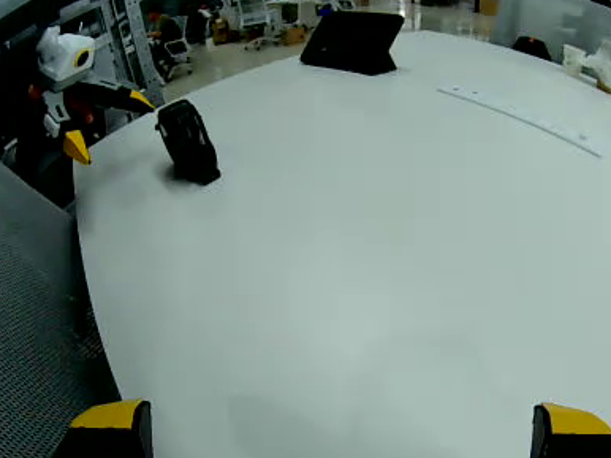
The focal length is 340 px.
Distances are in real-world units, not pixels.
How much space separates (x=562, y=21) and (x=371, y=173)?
3.424ft

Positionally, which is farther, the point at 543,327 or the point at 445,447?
the point at 543,327

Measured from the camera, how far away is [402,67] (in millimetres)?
607

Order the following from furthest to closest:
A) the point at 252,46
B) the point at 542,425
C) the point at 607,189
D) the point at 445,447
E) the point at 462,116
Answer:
the point at 252,46 > the point at 462,116 > the point at 607,189 > the point at 445,447 > the point at 542,425

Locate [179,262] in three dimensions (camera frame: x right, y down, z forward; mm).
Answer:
(-110, 28, 277)

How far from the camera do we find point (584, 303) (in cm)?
17.9

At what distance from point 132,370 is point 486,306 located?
0.253 metres

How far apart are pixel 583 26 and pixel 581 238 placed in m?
0.999

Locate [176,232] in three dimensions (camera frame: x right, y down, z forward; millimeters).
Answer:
(-125, 2, 308)

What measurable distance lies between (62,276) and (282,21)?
457.2 cm

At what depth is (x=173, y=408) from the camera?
18.0cm

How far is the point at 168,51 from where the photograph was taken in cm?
375.2

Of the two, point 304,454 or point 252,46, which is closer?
point 304,454

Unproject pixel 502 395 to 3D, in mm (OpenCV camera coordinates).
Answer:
(111, 96, 151)

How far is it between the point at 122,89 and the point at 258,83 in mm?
287

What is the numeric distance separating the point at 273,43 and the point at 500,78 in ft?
13.696

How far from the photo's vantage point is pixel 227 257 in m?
0.271

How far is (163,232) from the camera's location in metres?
0.312

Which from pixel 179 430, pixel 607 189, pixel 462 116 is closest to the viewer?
pixel 179 430

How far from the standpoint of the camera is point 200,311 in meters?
0.235

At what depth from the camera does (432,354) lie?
181 mm

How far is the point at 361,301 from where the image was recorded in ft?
0.718

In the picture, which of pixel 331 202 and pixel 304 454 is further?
pixel 331 202
